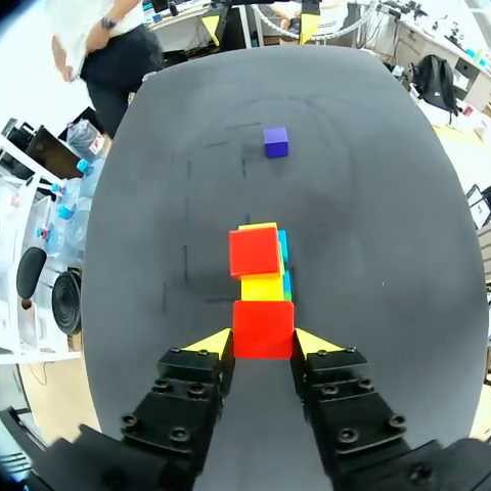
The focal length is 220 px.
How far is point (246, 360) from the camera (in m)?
0.225
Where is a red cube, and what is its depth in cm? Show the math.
Position in the image: (262, 327)
Opposite edges: (233, 329), (294, 329)
Size in pixels = 294 − 233 = 61 px
Physical size ≈ 3.1 cm
Distance from the camera = focal length × physical size / size in pixels = 220 × 3.1 / 61 = 11.2 cm
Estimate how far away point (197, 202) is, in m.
0.282
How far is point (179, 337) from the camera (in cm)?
23.9
